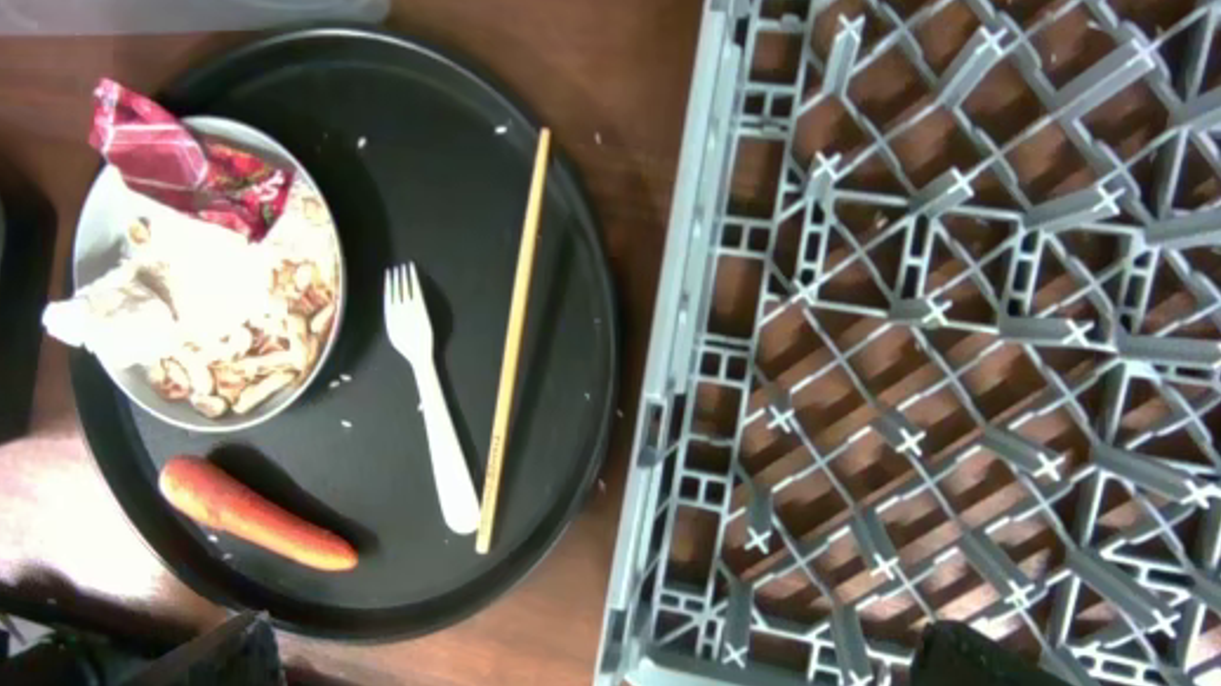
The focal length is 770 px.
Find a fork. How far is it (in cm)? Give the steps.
Pixel: (406, 319)
Endpoints: (393, 266), (463, 533)
Size in pixels = √((463 - 393)² + (533 - 266)²) = 276 px
True size ≈ 16.2 cm
Distance from the camera = focal length × true size / size in pixels = 770 × 16.2 / 276 = 45.2 cm
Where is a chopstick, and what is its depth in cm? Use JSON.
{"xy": [543, 144], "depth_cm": 40.1}
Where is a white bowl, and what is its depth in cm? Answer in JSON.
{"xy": [114, 206], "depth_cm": 47.2}
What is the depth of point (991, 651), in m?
0.08
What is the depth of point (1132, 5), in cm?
35.3
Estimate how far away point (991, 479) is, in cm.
38.5
